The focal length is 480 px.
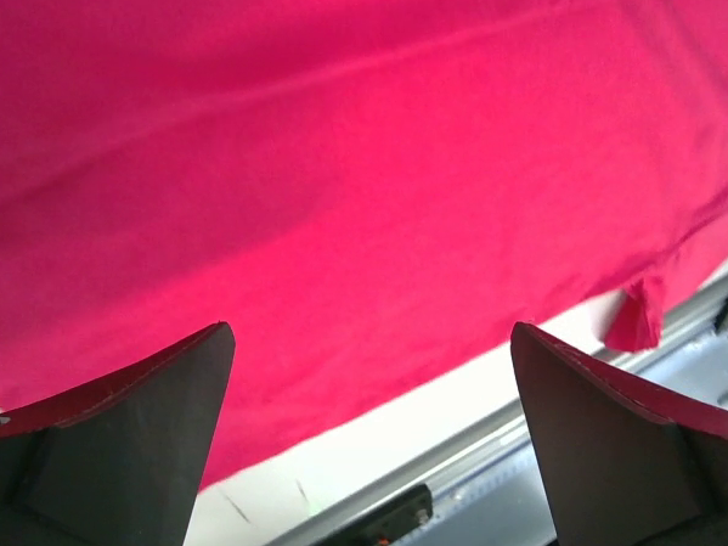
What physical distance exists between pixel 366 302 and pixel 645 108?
18.9cm

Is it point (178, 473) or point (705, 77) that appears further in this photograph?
point (705, 77)

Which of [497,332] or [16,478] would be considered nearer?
[16,478]

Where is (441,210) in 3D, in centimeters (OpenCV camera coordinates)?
(3.8, -3.0, 23.3)

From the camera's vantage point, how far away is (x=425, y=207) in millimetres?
227

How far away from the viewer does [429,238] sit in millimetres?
240

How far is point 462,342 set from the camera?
31.1cm

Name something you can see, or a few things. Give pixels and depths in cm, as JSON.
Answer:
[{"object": "flat cloth", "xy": [349, 162], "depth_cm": 19.3}]

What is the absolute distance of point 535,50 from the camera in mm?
203

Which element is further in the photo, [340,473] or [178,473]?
[340,473]

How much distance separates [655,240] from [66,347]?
1.247ft

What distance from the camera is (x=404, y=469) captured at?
0.39 meters

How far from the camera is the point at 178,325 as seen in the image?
0.20 meters

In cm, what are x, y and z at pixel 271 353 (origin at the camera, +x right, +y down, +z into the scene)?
(-4.5, 3.9, 23.5)

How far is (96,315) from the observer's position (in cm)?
18.1

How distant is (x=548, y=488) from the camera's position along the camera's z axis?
0.12 m

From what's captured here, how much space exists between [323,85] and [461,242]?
11.8cm

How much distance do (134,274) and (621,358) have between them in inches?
18.34
